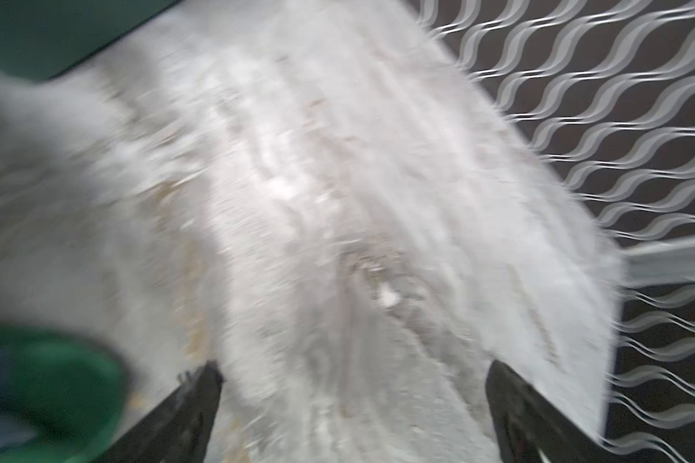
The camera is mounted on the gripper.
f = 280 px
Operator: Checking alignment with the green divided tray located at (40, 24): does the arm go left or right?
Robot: left
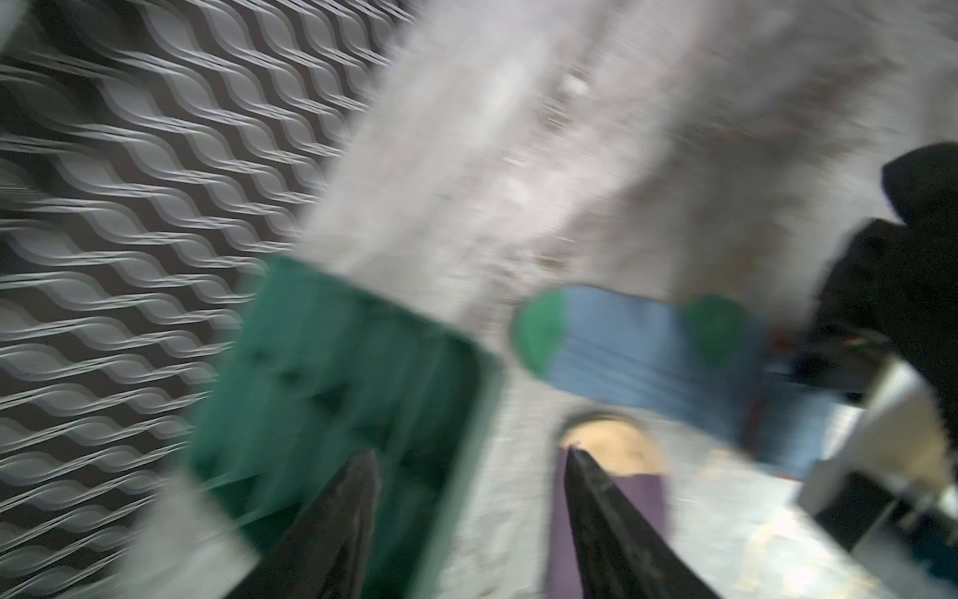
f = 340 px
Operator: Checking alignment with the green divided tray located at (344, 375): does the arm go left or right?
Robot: left
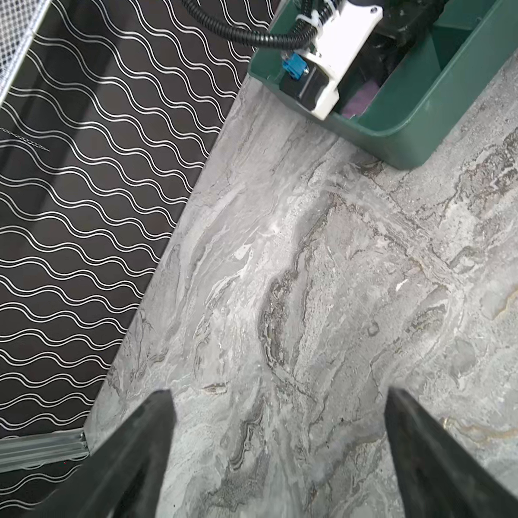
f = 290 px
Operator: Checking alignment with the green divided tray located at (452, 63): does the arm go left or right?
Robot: right
